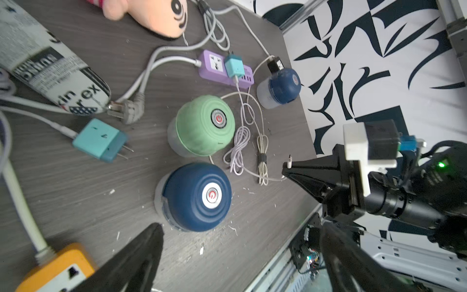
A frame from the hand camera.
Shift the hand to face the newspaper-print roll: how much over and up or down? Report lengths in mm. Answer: 213 mm left, 73 mm up
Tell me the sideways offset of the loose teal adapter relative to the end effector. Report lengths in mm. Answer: 180 mm left
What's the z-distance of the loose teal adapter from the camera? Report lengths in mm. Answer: 212 mm
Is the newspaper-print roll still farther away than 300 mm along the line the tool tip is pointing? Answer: No
